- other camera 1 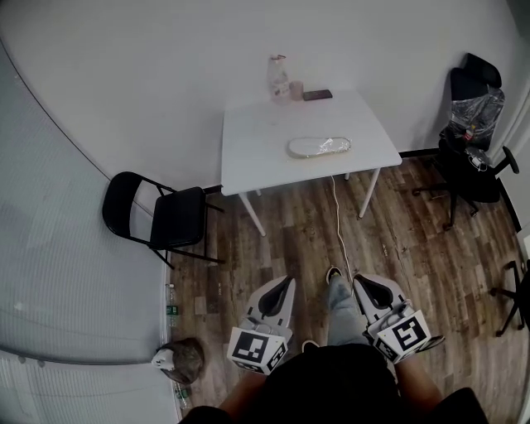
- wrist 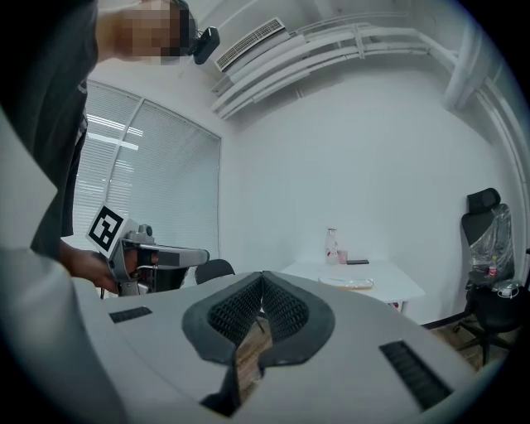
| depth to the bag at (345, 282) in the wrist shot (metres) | 0.51 |
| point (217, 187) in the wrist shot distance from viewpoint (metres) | 1.46 |
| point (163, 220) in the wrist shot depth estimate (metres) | 0.96 |
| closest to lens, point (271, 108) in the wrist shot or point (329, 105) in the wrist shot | point (329, 105) in the wrist shot |
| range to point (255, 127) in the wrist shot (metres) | 1.60 |
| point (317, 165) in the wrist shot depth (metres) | 1.10 |
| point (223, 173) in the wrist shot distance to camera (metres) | 1.52 |
